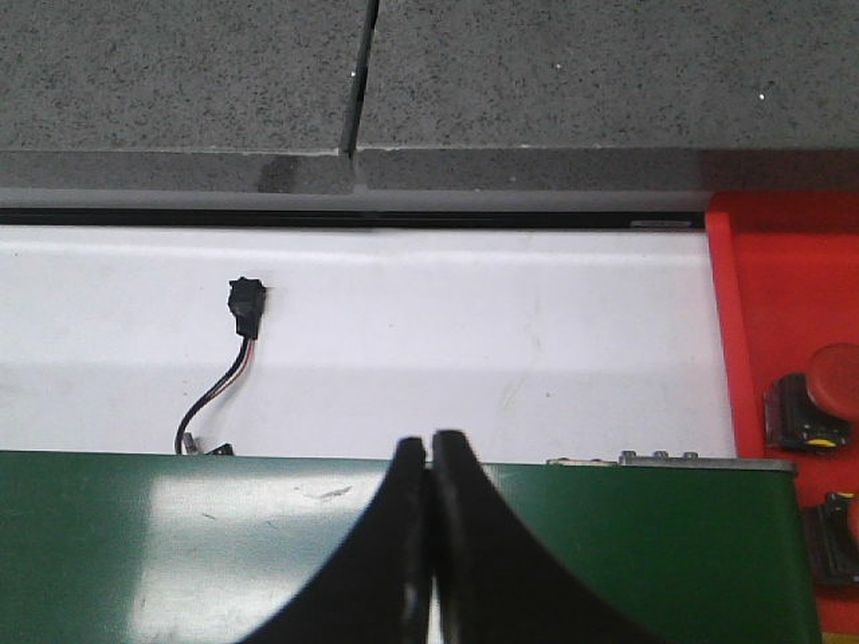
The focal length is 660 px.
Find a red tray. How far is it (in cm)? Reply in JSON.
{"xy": [783, 247], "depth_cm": 42.2}
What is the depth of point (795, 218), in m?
0.41
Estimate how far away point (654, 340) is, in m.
0.41
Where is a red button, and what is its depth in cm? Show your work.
Position in the image: (834, 372)
Endpoints: (832, 345), (832, 413)
Span in the image = 413 − 345 = 68 px
Physical span ≈ 3.2 cm
Distance = focal length × physical span / span in the image = 660 × 3.2 / 68 = 31.1 cm
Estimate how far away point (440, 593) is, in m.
0.09
